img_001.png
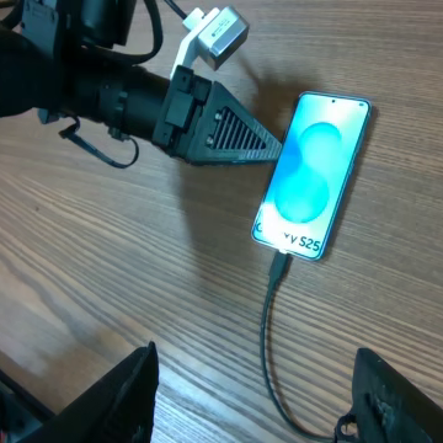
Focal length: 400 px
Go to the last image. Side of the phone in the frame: right.
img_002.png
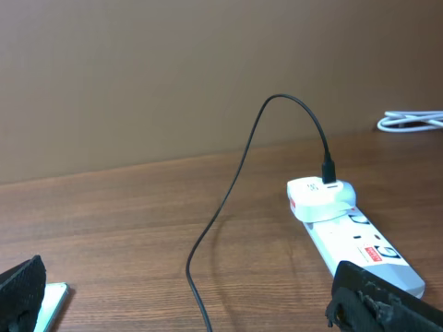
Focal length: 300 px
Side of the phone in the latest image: left.
